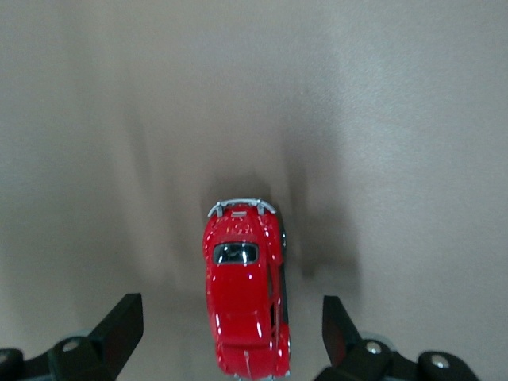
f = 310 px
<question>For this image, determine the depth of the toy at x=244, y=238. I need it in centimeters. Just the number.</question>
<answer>15.2</answer>
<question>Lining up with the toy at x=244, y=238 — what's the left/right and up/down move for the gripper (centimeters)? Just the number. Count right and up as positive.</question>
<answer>[0.5, 3.8]</answer>
